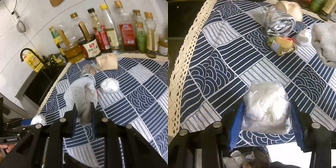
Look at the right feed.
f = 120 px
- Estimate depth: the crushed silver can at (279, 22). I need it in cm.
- 23.0 cm
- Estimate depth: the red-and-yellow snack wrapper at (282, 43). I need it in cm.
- 24.4 cm
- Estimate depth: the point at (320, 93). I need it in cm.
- 23.5 cm
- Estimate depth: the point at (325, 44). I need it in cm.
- 14.2 cm
